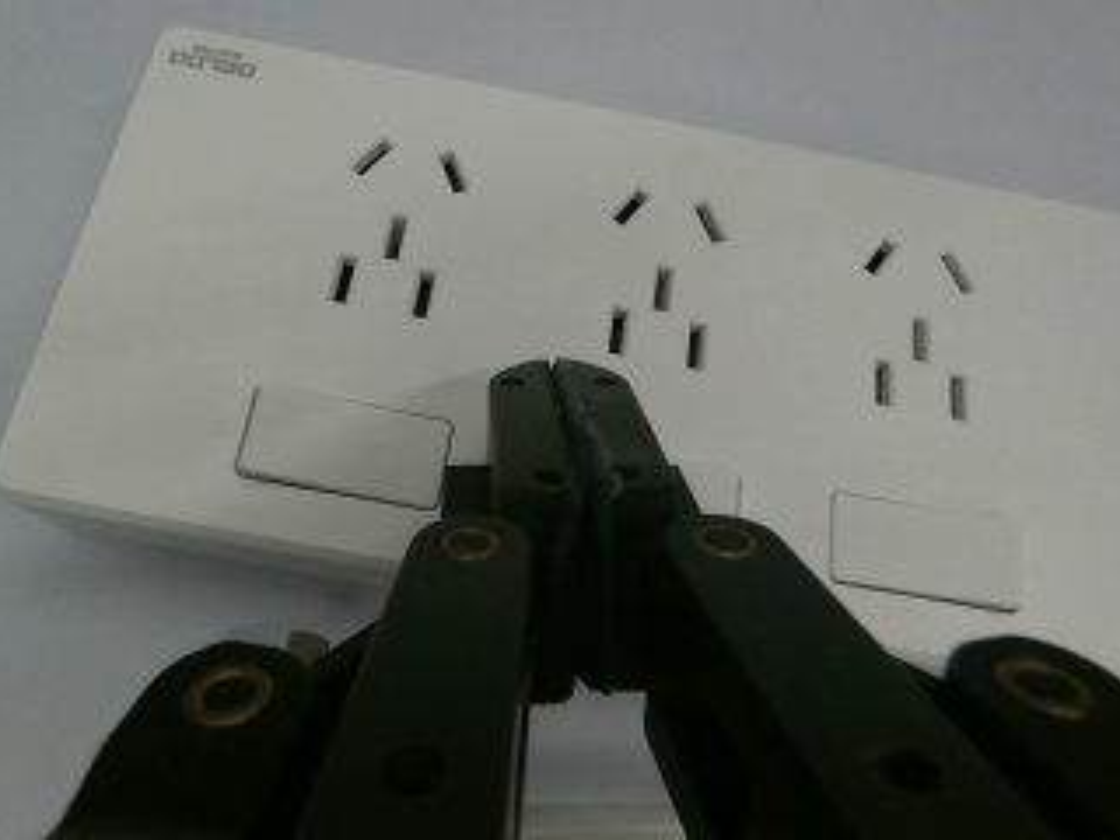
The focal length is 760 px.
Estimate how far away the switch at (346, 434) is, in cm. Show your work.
Physical span ≈ 1.4 cm
Opposite edges: (335, 492), (354, 399)
Apparent span = √((354 - 335)² + (492 - 399)²) = 95 px
Distance from the camera = focal length · physical span / apparent span = 760 · 1.4 / 95 = 11.2 cm
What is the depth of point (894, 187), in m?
0.135
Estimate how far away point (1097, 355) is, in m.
0.127
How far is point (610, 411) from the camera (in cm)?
9.0
